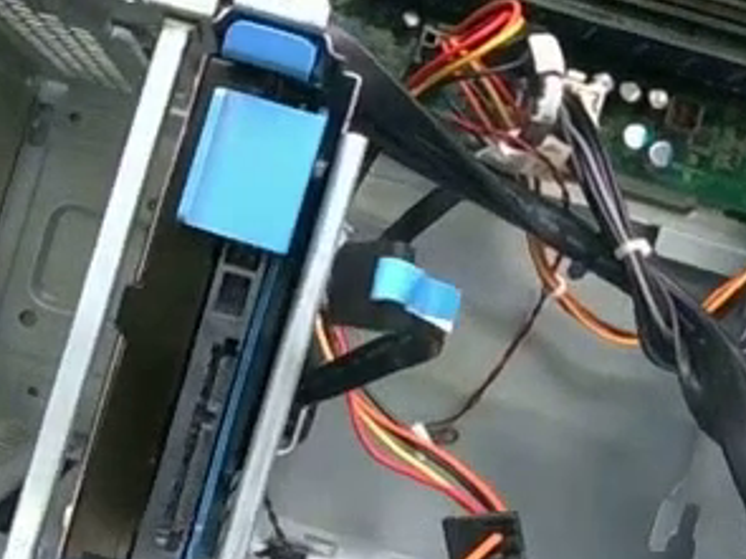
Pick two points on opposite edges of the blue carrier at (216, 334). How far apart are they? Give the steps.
True size: about 3.1 cm
Edges: (120, 304), (275, 352)
Apparent size = sqrt((275 - 120)^2 + (352 - 304)^2) = 162 px
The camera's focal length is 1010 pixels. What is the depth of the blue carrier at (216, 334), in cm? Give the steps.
Distance = focal length * true size / apparent size = 1010 * 3.1 / 162 = 19.3 cm
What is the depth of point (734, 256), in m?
0.33
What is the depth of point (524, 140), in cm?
26.7
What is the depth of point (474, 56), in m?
0.26
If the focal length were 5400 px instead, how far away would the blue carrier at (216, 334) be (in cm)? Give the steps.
Distance = focal length * true size / apparent size = 5400 * 3.1 / 162 = 103.3 cm
